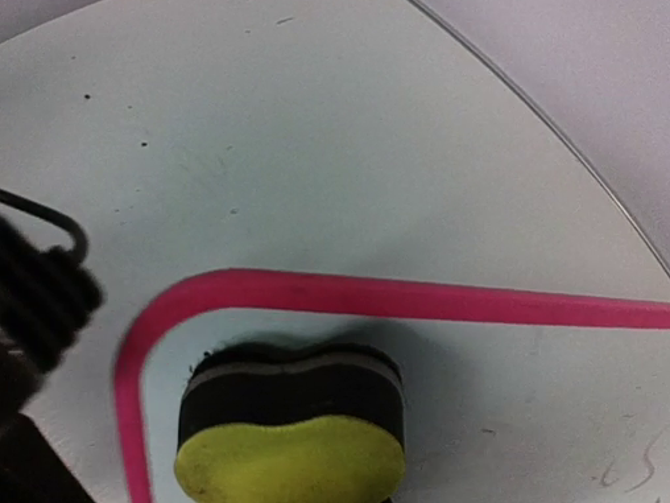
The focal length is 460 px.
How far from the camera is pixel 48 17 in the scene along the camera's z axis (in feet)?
1.351

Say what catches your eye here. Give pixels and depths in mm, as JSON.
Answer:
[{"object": "eraser", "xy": [289, 446], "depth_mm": 64}]

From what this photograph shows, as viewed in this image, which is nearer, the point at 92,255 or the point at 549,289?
the point at 92,255

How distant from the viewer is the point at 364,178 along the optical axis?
1.255 ft

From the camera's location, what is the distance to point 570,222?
42.2 centimetres

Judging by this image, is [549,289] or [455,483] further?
[549,289]

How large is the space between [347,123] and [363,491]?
377mm

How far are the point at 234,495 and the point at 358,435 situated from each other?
0.072 feet

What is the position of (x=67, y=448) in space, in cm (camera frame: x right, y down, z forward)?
(-16.8, 12.3, 23.4)

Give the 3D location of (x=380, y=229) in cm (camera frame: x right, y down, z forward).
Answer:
(3.6, -1.8, 36.2)

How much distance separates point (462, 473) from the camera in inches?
4.02

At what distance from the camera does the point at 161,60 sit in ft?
1.313

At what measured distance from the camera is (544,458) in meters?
0.107

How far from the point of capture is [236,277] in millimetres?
77

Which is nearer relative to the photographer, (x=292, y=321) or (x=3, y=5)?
(x=292, y=321)

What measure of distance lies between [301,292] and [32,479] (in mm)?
96

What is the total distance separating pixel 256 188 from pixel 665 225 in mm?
471

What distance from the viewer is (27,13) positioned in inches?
15.19
